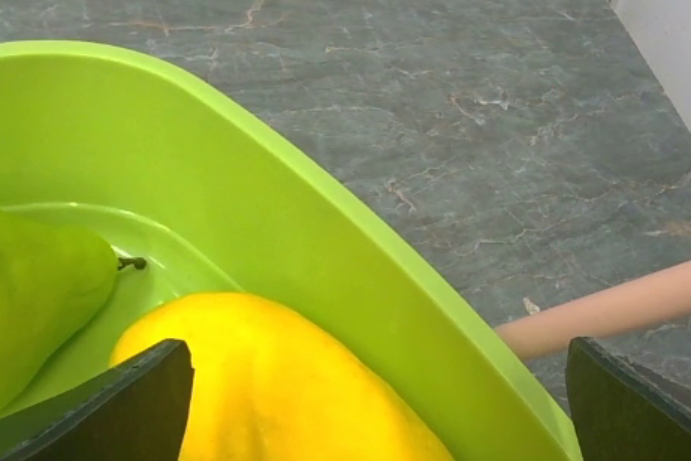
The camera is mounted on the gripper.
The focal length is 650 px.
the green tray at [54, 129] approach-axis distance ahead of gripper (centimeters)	10.6
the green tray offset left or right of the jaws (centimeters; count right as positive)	-11.8
